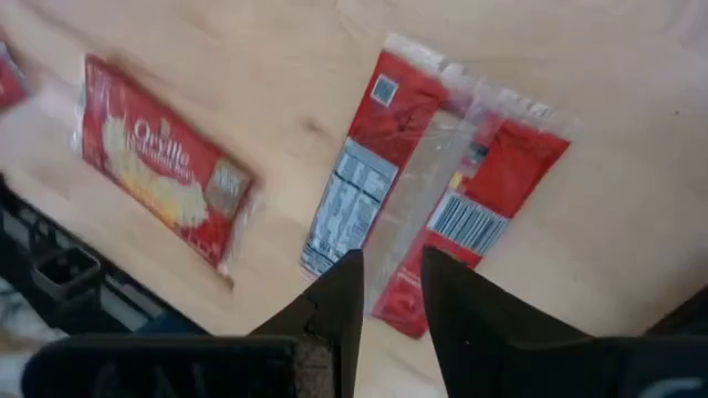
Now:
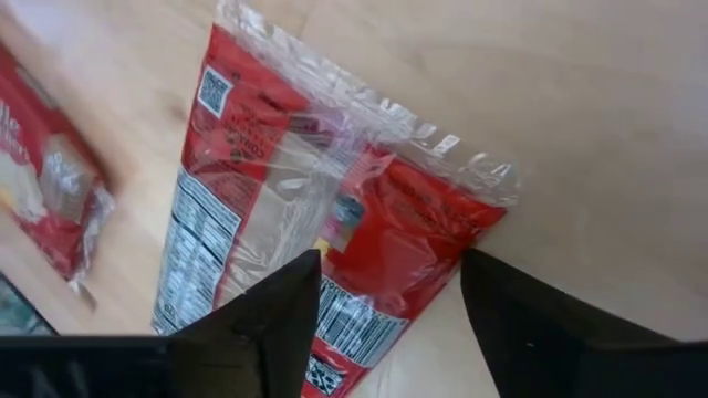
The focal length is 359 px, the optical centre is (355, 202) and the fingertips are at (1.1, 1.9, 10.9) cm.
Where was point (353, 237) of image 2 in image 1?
[480, 167]
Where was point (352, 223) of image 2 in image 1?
[480, 159]
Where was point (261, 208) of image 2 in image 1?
[415, 159]
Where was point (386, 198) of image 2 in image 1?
[501, 142]
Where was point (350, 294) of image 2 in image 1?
[476, 205]
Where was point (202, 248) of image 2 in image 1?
[362, 194]
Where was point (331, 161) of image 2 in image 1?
[467, 124]
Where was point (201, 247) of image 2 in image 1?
[362, 193]
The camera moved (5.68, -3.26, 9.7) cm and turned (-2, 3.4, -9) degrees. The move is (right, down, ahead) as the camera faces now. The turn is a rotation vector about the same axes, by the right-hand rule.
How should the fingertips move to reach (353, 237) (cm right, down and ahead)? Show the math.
In image 1: (480, 167)
Lens distortion: small
Without the rotation = (480, 167) rotated by (2, -3.4, 9) degrees = (462, 173)
Disparity in x = 462 − 353 = 109 px
Pixels from centre = 462 − 355 = 107 px
Depth = (focal length × move right − pixels from centre × move ahead) / disparity = (359 × 5.68 − 107 × 9.7) / 109 = (2039.12 − 1037.9) / 109 = 1001.22 / 109 = 9.2 cm
Right of the camera = (x − centre x) × depth / focal length = (353 − 355) × 9.2 / 359 = -0.1 cm
Down from the camera = (y − centre y) × depth / focal length = (237 − 202) × 9.2 / 359 = 0.9 cm
Offset = (right, down, depth) − fingertips = (-0.1, 0.9, 9.2) − (1.1, 1.9, 10.9) = (-1.2, -1.0, -1.7) cm
Between the fingers? maybe
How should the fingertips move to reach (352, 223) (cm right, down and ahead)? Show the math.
In image 1: (480, 159)
Lens distortion: small
Without the rotation = (480, 159) rotated by (2, -3.4, 9) degrees = (463, 165)
Disparity in x = 463 − 352 = 111 px
Pixels from centre = 463 − 355 = 108 px
Depth = (focal length × move right − pixels from centre × move ahead) / disparity = (359 × 5.68 − 108 × 9.7) / 111 = (2039.12 − 1047.6) / 111 = 991.52 / 111 = 8.9 cm
Right of the camera = (x − centre x) × depth / focal length = (352 − 355) × 8.9 / 359 = -0.1 cm
Down from the camera = (y − centre y) × depth / focal length = (223 − 202) × 8.9 / 359 = 0.5 cm
Offset = (right, down, depth) − fingertips = (-0.1, 0.5, 8.9) − (1.1, 1.9, 10.9) = (-1.2, -1.4, -2.0) cm
Between the fingers? no
